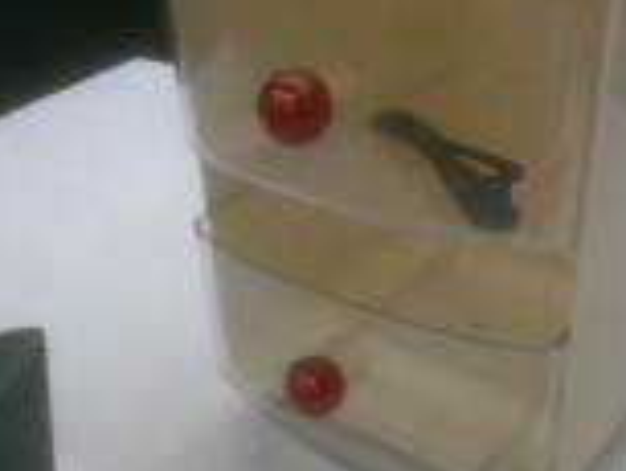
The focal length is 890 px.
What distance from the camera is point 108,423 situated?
1.053ft

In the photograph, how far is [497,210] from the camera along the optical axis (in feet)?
0.663

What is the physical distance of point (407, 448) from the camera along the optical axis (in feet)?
0.819

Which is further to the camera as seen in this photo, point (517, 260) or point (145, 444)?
point (145, 444)

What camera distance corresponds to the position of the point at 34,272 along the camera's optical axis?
421mm

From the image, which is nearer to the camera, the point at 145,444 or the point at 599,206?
the point at 599,206

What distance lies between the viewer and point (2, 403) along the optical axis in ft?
0.229

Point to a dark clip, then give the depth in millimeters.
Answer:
[452, 157], 200 millimeters

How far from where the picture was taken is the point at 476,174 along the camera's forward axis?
0.200 meters

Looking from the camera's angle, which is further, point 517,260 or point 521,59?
point 517,260

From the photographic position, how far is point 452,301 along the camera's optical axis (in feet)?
0.722

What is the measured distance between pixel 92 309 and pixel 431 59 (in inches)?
9.56

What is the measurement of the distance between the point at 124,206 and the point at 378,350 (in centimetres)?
26.9

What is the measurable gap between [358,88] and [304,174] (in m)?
0.031

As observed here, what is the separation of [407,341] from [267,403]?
0.234 feet

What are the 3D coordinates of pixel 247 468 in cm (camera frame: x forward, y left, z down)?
(29.7, 2.3, 8.0)

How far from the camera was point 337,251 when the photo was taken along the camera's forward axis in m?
0.237

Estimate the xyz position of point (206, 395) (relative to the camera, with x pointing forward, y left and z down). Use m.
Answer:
(0.335, 0.041, 0.061)
